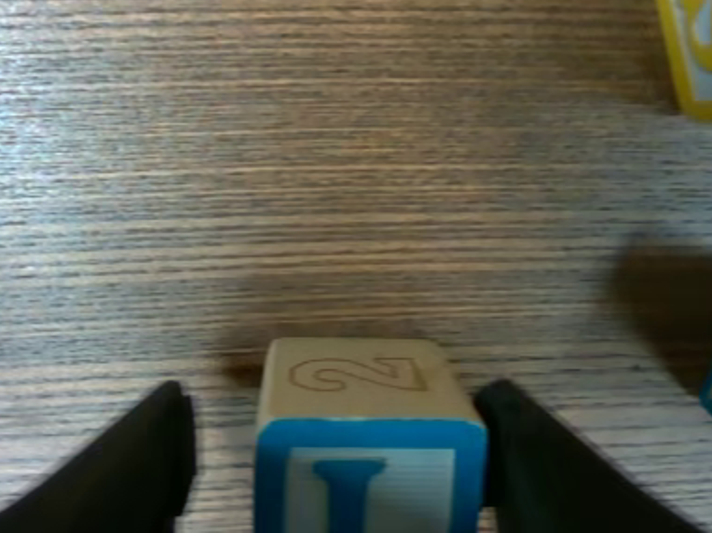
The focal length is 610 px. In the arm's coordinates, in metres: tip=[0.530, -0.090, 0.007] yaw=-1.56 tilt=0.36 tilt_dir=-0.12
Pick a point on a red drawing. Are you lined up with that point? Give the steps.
Red drawing: pixel (317, 375)
Going straight down, the gripper lands at: (336, 413)
Offset right in the picture ≈ -0.003 m
Offset up in the picture ≈ 0.007 m
Picture right, in the arm's axes = (cos(yaw), sin(yaw)) = (cos(-1.56), sin(-1.56)) = (0.011, -1.000)
Picture up, in the arm's axes = (-sin(yaw), cos(yaw)) = (1.000, 0.011)
Move = offset right × picture right + offset up × picture up = -0.003 × (0.011, -1.000) + 0.007 × (1.000, 0.011) = (0.007, 0.003) m
New position = tip + move = (0.530, -0.090) + (0.007, 0.003) = (0.537, -0.087) m
Distance to move = √(0.007² + 0.003²) = 0.008 m
Lined up (within 0.02 m)? 0.008 < 0.02, so yes
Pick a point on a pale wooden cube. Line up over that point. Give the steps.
Pale wooden cube: pixel (371, 431)
Going straight down, the gripper lands at: (336, 413)
Offset right in the picture ≈ 0.004 m
Offset up in the picture ≈ 0.005 m (as if seen from straight overhead; perspective puts the point's pixel below the landing spot)
Picture right, in the arm's axes = (cos(yaw), sin(yaw)) = (cos(-1.56), sin(-1.56)) = (0.011, -1.000)
Picture up, in the arm's axes = (-sin(yaw), cos(yaw)) = (1.000, 0.011)
Move = offset right × picture right + offset up × picture up = 0.004 × (0.011, -1.000) + 0.005 × (1.000, 0.011) = (0.005, -0.004) m
New position = tip + move = (0.530, -0.090) + (0.005, -0.004) = (0.535, -0.094) m
Distance to move = √(0.005² + (-0.004)²) = 0.006 m
Lined up before moving (within 0.02 m)? 0.006 < 0.02, so yes
